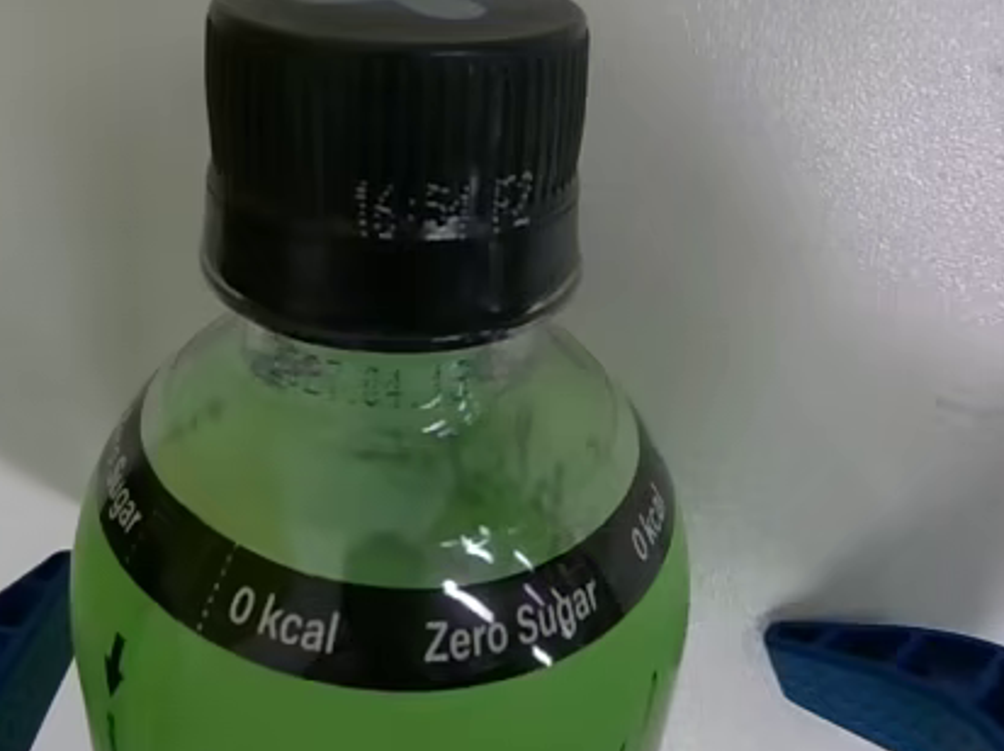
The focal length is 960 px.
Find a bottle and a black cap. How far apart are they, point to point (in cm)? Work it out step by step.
Bottle: at (380, 645), depth ≈ 7.1 cm
Black cap: at (412, 159), depth ≈ 6.5 cm
Gap across the image ≈ 3.5 cm
Depth gap = 7.1 − 6.5 = 0.6 cm
Total distance = √(gap across the image² + depth gap²) = √(3.5² + 0.6²) = 3.6 cm
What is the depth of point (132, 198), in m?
0.126
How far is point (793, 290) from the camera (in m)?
0.110
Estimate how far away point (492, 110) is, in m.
0.065
